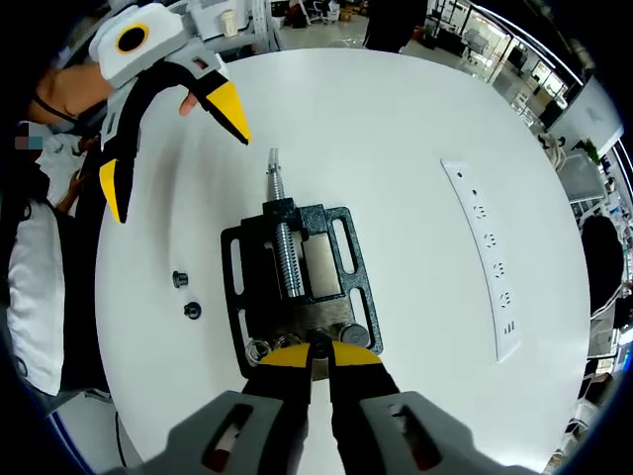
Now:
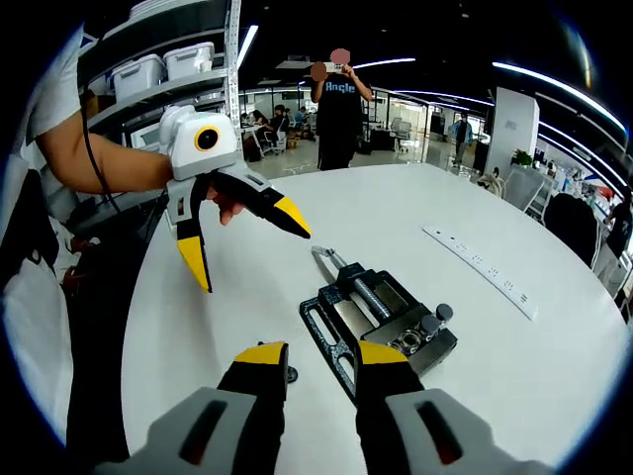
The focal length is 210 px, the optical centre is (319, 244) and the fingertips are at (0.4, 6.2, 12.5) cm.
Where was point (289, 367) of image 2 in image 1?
[192, 304]
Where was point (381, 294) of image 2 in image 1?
[311, 252]
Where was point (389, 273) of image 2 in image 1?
[349, 213]
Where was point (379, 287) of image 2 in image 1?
[314, 239]
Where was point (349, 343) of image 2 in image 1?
[253, 301]
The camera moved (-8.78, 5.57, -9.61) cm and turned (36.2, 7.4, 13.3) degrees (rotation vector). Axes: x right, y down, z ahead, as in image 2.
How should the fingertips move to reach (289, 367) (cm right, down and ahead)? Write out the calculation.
Match in image 1: (192, 304)
Lens distortion: significant, but it mostly cancels in the depth
Corrected for the turn = (192, 304) rotated by (-36.2, -7.4, -13.3) degrees = (94, 617)
Shift in y = 617 - 367 = 250 px
Pixels from centre = 617 - 244 = 373 px
Depth = (focal length * move down - pixels from centre * move ahead) / shift = (210 * 5.57 - 373 * (-9.61)) / 250 = (1169.7 - (-3584.53)) / 250 = 4754.23 / 250 = 19.0 cm
Right of the camera: about -3.2 cm
Down from the camera: about 12.8 cm
Offset = (right, down, depth) - fingertips = (-3.2, 12.8, 19.0) - (0.4, 6.2, 12.5) = (-3.6, 6.6, 6.5) cm
Between the fingers? no
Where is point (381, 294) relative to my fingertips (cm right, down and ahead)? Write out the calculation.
Match in image 1: (311, 252)
Lens distortion: small
Corrected for the turn = (311, 252) rotated by (-36.2, -7.4, -13.3) degrees = (298, 417)
Shift in y = 417 - 294 = 123 px
Pixels from centre = 417 - 244 = 173 px
Depth = (focal length * move down - pixels from centre * move ahead) / shift = (210 * 5.57 - 173 * (-9.61)) / 123 = (1169.7 - (-1662.53)) / 123 = 2832.23 / 123 = 23.0 cm
Right of the camera: about 7.1 cm
Down from the camera: about 5.7 cm
Offset = (right, down, depth) - fingertips = (7.1, 5.7, 23.0) - (0.4, 6.2, 12.5) = (6.7, -0.5, 10.5) cm
Between the fingers? no
